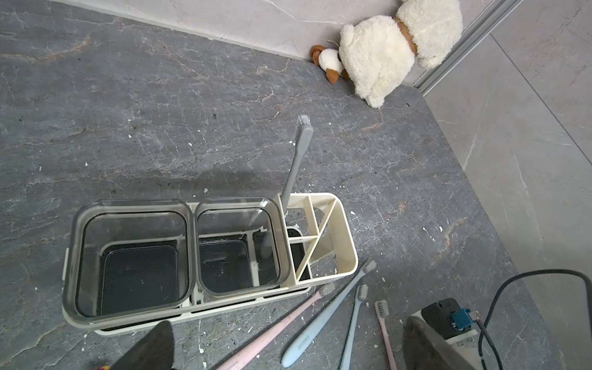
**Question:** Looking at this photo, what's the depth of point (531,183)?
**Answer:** 59.2 centimeters from the camera.

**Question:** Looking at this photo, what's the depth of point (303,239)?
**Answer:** 24.1 centimeters from the camera.

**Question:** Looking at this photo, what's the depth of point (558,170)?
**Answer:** 55.5 centimeters from the camera.

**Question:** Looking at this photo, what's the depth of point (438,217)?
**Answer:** 52.8 centimeters from the camera.

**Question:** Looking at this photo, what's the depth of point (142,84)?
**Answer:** 37.5 centimeters from the camera.

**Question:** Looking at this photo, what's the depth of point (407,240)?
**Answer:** 46.1 centimeters from the camera.

